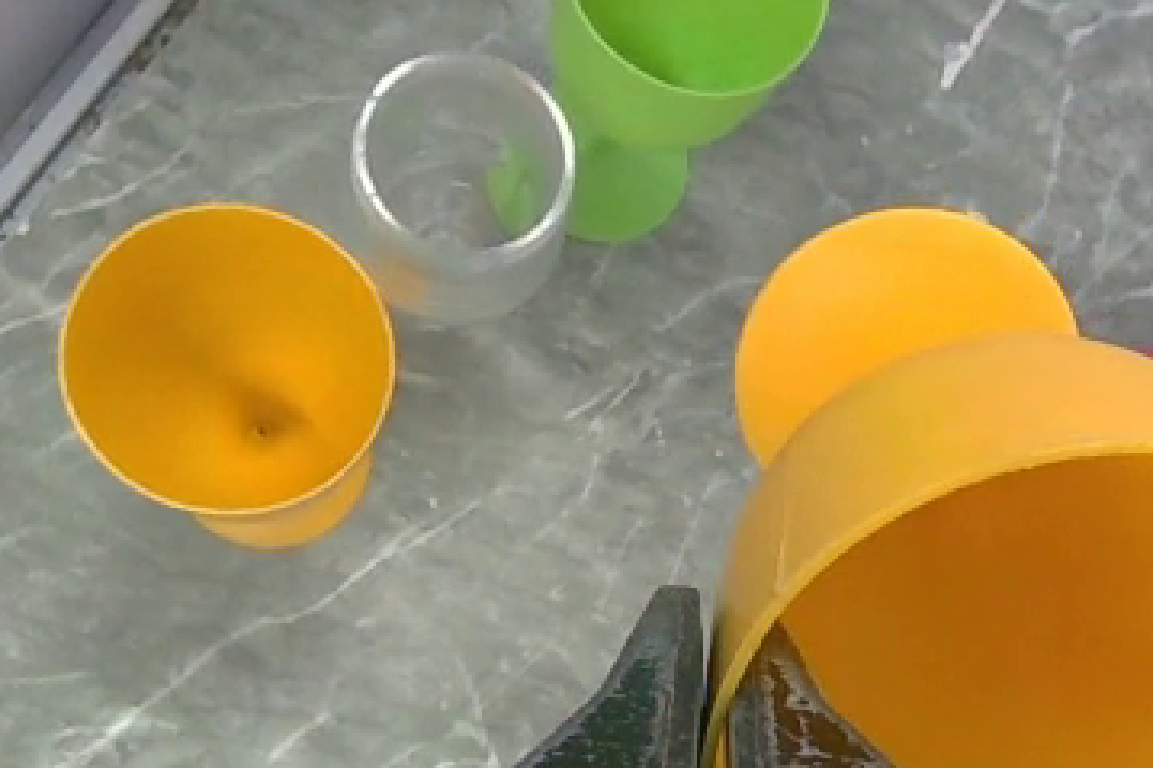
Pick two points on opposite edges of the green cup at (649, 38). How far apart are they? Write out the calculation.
Actual size ≈ 8.1 cm
Opposite edges: (554, 38), (814, 38)
Apparent size = 814 - 554 = 260 px
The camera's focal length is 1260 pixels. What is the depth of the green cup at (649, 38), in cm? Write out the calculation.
Distance = focal length · actual size / apparent size = 1260 · 8.1 / 260 = 39.3 cm
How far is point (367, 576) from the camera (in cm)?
48.8
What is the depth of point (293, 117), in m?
0.502
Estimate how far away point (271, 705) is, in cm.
47.3
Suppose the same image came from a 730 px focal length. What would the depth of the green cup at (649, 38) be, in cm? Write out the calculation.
Distance = focal length · actual size / apparent size = 730 · 8.1 / 260 = 22.7 cm
